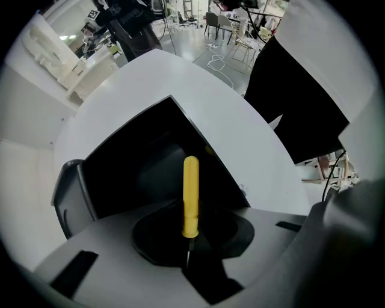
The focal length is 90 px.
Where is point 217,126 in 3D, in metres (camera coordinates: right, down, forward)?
(0.035, -0.040, 0.122)

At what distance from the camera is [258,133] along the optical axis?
12.1 cm

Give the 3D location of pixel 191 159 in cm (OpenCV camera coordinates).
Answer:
(-0.2, 0.6, 10.2)

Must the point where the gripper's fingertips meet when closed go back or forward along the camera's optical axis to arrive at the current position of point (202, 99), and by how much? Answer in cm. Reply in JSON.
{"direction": "forward", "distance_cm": 2.4}

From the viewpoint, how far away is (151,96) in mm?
136

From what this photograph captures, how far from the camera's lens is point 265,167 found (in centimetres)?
10.7

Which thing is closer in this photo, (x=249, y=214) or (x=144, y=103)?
(x=249, y=214)

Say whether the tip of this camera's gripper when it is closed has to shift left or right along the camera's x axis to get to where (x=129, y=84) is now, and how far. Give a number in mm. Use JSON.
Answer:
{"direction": "left", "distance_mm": 154}

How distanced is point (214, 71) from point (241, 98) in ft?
4.556

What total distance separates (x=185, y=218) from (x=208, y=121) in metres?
0.130

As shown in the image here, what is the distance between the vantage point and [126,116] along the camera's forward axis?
128 millimetres

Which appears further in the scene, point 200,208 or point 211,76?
point 211,76

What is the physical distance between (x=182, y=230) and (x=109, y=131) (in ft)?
0.630

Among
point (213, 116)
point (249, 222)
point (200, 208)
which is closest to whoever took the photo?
point (249, 222)

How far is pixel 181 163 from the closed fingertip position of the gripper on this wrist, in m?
0.046

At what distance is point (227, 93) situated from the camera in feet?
0.459

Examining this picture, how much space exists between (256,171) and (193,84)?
0.581 ft

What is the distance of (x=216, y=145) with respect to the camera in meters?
0.116

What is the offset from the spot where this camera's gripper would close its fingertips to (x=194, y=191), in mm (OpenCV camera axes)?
(-6, -10, -9)

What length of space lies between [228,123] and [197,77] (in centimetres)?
12.2

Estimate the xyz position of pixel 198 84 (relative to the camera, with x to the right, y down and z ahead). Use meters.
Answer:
(0.012, -0.132, 0.145)

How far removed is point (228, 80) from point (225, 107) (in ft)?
4.185

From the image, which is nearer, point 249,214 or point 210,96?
point 249,214

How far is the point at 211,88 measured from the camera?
0.142 metres

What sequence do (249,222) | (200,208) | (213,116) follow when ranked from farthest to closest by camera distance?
(213,116) → (200,208) → (249,222)

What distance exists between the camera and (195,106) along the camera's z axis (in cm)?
13.0

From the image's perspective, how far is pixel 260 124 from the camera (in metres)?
0.125
